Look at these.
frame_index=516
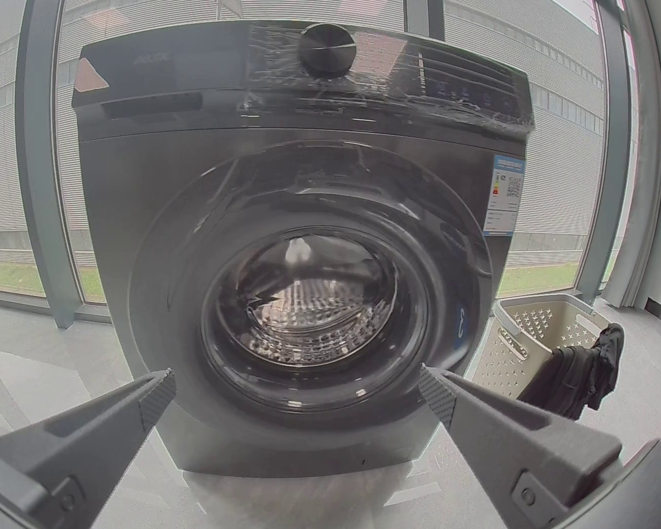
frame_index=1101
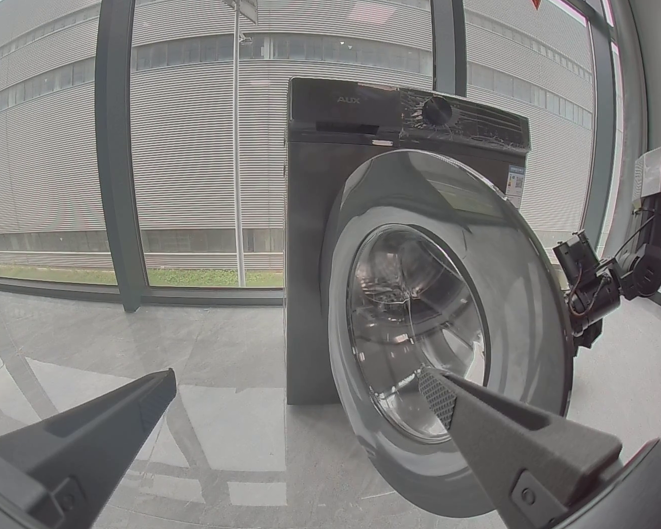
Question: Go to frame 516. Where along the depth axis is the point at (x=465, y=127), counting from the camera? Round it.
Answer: 0.27 metres

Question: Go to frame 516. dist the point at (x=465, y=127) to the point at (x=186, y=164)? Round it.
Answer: 0.31 metres

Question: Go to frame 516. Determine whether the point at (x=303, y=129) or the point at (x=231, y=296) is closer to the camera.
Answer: the point at (x=303, y=129)

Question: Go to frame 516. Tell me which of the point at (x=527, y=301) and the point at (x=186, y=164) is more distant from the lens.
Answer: the point at (x=527, y=301)

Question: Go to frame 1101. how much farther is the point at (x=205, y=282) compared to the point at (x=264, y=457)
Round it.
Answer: 0.63 metres

